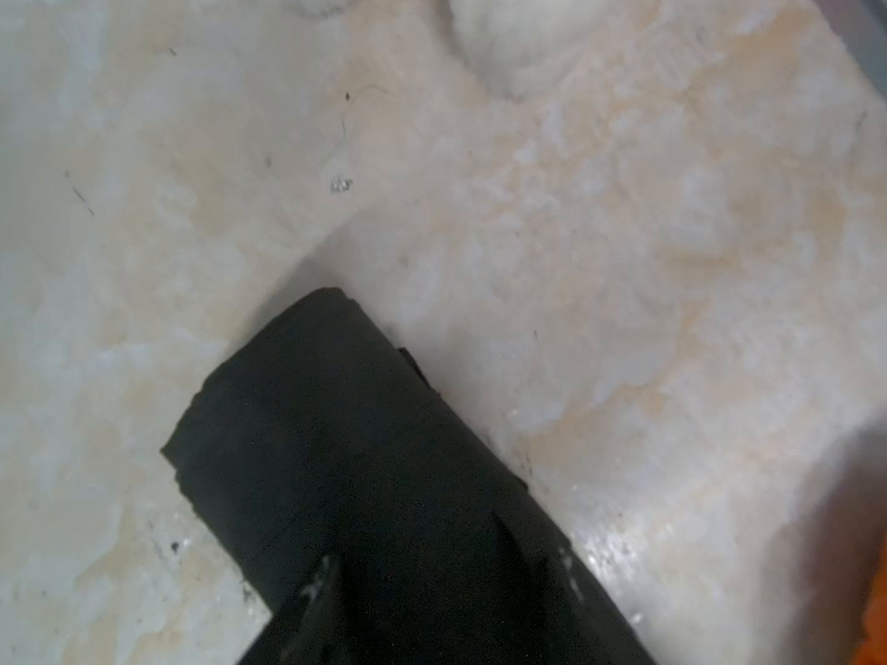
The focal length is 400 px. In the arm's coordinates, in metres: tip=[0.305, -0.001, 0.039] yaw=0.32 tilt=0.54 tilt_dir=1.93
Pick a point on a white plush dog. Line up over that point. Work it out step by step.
White plush dog: pixel (518, 32)
Going straight down, the gripper lands at: (432, 576)
Offset right in the image ~ 0.023 m
Offset up in the image ~ 0.138 m
Image right, in the arm's axes = (cos(yaw), sin(yaw)) = (cos(0.32), sin(0.32)) = (0.949, 0.315)
Image up, in the arm's axes = (-sin(yaw), cos(yaw)) = (-0.315, 0.949)
Move = offset right * image right + offset up * image up = 0.023 * (0.949, 0.315) + 0.138 * (-0.315, 0.949) = (-0.022, 0.138) m
Goal = tip + move = (0.305, -0.001) + (-0.022, 0.138) = (0.283, 0.137) m
Distance to move = sqrt((-0.022)**2 + 0.138**2) = 0.140 m
Already lined up (within 0.02 m)? 0.140 >= 0.02, so no
